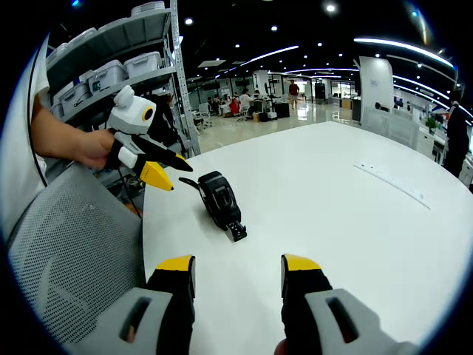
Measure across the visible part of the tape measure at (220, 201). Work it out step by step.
Actual size ≈ 11.8 cm
Edge pixels: (200, 177), (246, 232)
Size in pixels = √((246 − 200)² + (232 − 177)²) = 72 px
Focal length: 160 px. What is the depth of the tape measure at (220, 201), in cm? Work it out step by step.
Depth = focal length × actual size ÷ size in pixels = 160 × 11.8 ÷ 72 = 26.2 cm
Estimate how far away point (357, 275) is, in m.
0.139
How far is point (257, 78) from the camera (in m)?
5.086
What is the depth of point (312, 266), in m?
0.080
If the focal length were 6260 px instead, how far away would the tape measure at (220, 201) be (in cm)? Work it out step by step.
Depth = focal length × actual size ÷ size in pixels = 6260 × 11.8 ÷ 72 = 1025.9 cm
